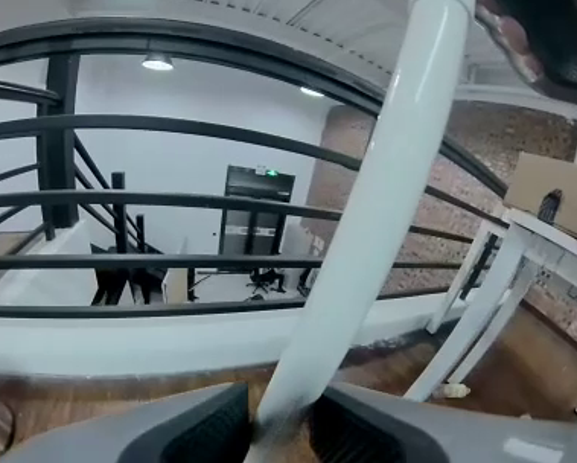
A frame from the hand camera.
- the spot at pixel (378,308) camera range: 112 cm
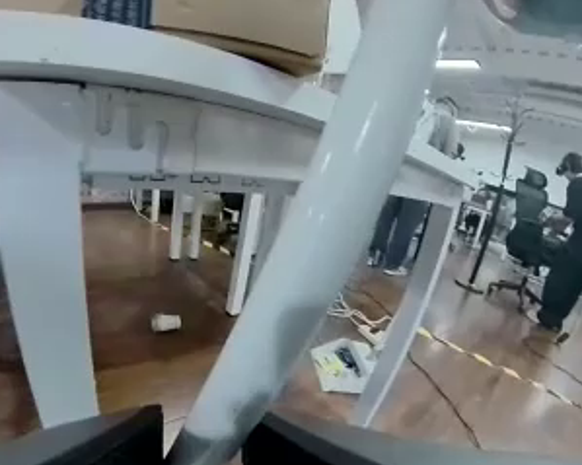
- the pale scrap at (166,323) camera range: 103 cm
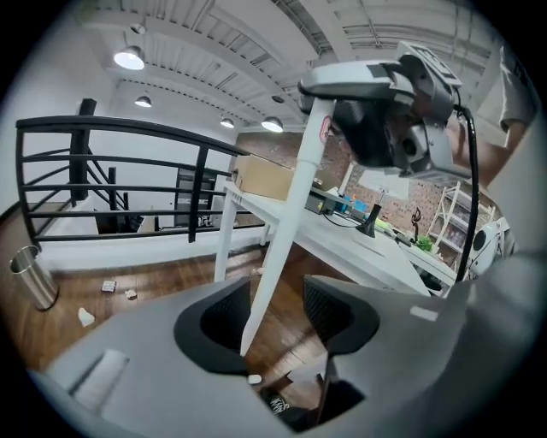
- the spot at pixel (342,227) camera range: 46 cm
